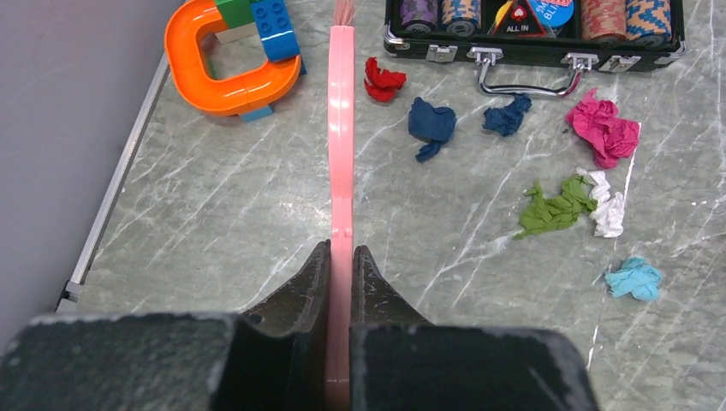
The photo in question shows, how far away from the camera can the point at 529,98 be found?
0.39 metres

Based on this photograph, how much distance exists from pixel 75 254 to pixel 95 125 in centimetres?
14.1

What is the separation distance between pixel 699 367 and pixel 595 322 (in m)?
0.10

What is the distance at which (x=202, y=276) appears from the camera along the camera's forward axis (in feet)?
1.22

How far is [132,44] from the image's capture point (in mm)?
387

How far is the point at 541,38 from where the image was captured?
1.175 ft

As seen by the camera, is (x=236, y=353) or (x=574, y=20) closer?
(x=236, y=353)

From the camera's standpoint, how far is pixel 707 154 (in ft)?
1.26

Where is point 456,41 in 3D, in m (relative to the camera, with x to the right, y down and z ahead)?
(0.094, -0.165, 0.364)

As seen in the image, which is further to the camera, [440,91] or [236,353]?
[440,91]

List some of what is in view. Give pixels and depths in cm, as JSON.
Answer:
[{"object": "pink brush", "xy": [341, 128], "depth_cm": 12.0}]

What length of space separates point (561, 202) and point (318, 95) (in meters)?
0.27

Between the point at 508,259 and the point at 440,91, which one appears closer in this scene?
the point at 508,259

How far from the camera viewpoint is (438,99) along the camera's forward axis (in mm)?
395

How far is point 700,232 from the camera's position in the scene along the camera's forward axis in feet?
1.22

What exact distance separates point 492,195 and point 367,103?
6.43 inches

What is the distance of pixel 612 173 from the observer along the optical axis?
1.253 ft

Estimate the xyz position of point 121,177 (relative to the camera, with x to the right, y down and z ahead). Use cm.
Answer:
(-25.8, -3.2, 39.3)
